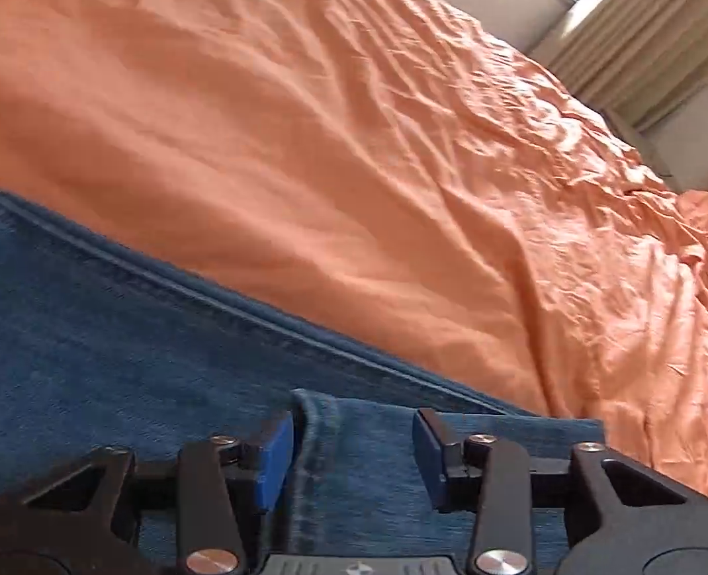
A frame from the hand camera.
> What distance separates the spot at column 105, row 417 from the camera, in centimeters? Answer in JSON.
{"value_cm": 17.6}
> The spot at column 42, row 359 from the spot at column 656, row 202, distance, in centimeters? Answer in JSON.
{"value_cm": 96.9}
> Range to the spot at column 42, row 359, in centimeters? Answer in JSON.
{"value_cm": 17.0}
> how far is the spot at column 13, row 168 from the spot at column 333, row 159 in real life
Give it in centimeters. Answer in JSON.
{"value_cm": 20.5}
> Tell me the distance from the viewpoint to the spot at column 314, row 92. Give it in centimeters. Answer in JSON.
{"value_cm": 37.2}
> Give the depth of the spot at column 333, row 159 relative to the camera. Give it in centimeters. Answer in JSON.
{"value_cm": 32.7}
